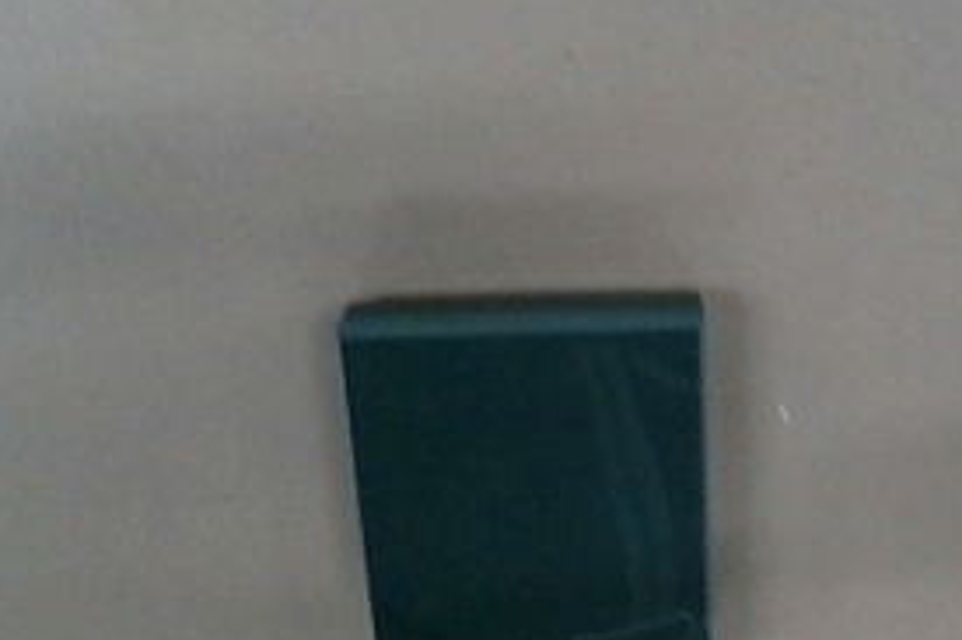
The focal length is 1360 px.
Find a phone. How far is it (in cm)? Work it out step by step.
Location: (533, 491)
Edge pixels: (355, 496), (704, 488)
Size in pixels = √((704 − 355)² + (496 − 488)²) = 349 px
Physical size ≈ 7.0 cm
Depth = focal length × physical size / size in pixels = 1360 × 7.0 / 349 = 27.3 cm
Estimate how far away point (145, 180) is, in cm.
26.8
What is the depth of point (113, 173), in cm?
26.8
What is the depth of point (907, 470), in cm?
28.3
